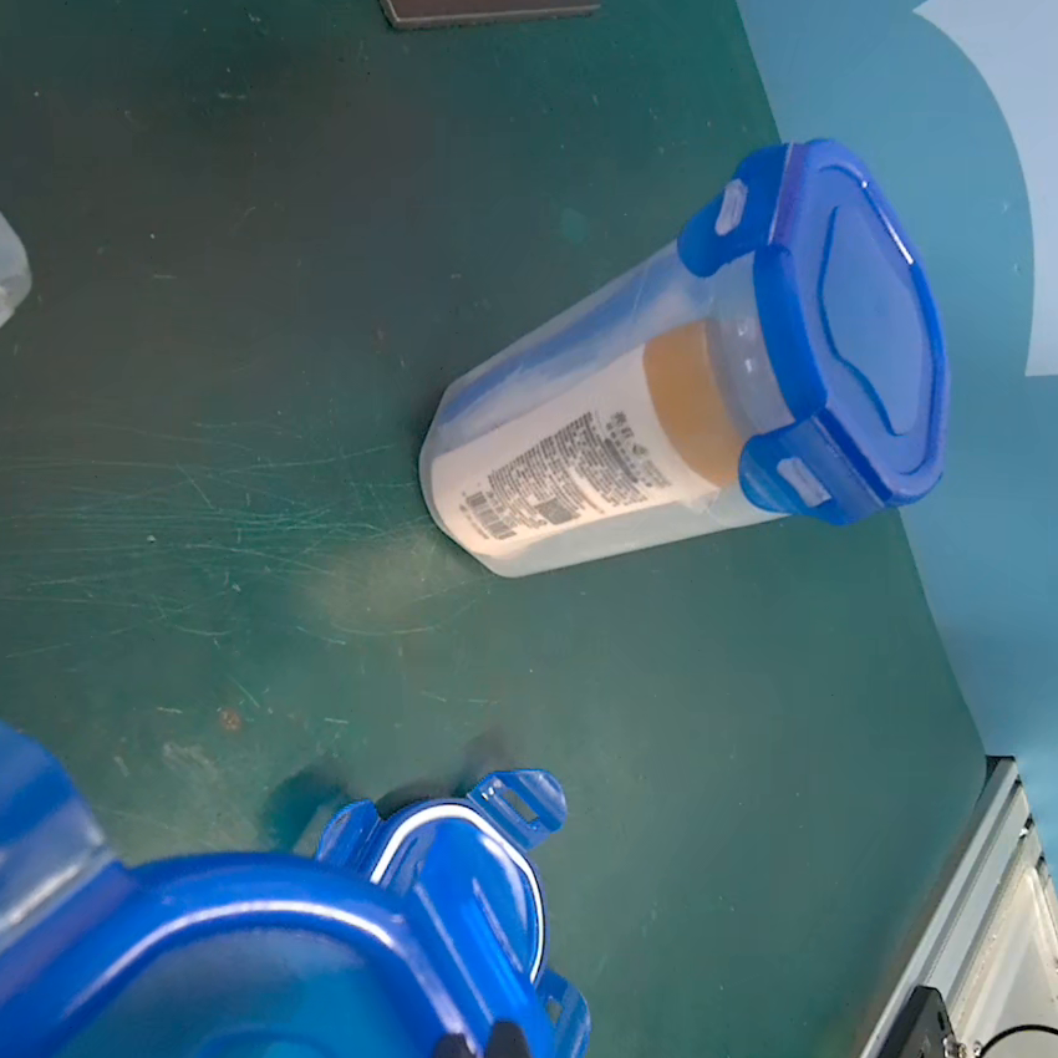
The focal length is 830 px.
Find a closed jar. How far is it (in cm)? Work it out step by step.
Location: (603, 327)
Opposite edges: (444, 392), (937, 314)
Apparent span = √((937 − 444)² + (392 − 314)²) = 499 px
Physical span ≈ 14.0 cm
Depth = focal length × physical span / apparent span = 830 × 14.0 / 499 = 23.3 cm
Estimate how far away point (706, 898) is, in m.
0.335
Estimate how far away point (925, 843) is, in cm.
46.0
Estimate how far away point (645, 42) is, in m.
0.380
